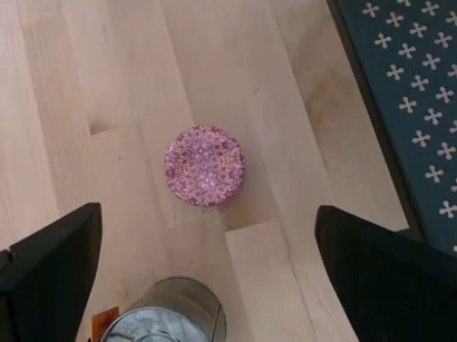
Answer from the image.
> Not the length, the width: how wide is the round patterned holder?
60 millimetres
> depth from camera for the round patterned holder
273 millimetres
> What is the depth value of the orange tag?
238 millimetres
